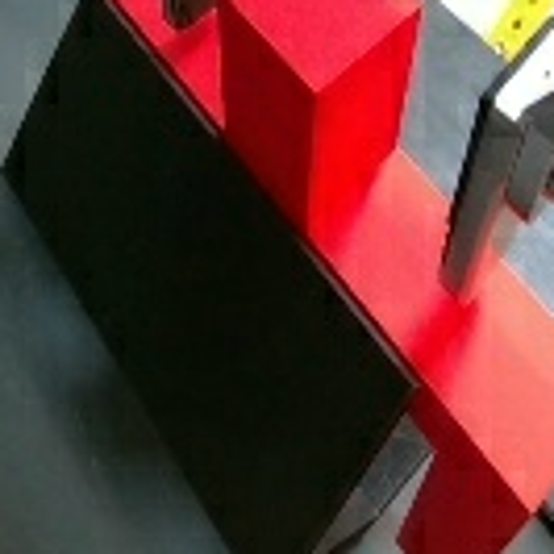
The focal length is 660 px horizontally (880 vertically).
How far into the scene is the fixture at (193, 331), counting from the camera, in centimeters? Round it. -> 15 centimeters
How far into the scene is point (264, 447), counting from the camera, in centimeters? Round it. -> 14 centimeters
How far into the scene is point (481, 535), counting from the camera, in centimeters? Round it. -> 14 centimeters
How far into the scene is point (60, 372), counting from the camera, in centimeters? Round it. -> 15 centimeters
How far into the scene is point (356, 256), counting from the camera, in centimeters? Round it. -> 14 centimeters
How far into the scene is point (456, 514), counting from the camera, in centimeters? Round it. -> 15 centimeters
